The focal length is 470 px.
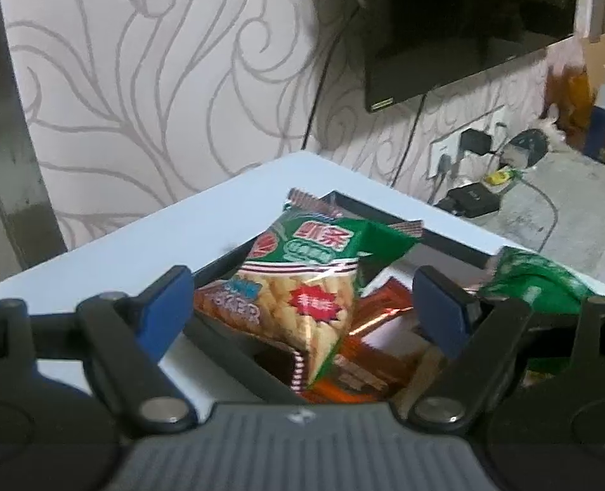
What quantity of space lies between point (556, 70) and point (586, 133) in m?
0.241

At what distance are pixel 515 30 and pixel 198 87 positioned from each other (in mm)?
687

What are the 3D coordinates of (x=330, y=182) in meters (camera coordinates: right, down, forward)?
(0.028, -0.064, 0.472)

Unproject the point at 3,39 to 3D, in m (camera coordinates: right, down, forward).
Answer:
(-0.258, -0.163, 0.311)

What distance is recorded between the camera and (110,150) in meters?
0.497

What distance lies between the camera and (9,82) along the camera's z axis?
0.334 meters

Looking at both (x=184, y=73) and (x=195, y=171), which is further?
(x=195, y=171)

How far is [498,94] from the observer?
40.40 inches

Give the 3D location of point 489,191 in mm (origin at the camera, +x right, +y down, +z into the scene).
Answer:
(438, -117, 1034)

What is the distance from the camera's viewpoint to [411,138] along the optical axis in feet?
2.733

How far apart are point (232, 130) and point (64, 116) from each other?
225 mm

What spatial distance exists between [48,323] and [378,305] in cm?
25.4

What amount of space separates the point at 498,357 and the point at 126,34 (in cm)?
49.2

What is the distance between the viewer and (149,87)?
490mm

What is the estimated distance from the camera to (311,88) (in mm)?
647

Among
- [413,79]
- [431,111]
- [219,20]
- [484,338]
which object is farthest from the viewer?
[431,111]

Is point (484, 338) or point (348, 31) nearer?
point (484, 338)

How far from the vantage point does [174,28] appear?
473 millimetres

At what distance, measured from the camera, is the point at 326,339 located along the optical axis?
0.244m

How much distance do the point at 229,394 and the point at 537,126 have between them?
1.266 metres

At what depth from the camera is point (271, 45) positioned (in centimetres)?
56.9

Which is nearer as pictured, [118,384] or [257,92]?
[118,384]

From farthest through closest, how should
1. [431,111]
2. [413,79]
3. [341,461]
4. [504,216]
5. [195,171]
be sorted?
[504,216], [431,111], [413,79], [195,171], [341,461]
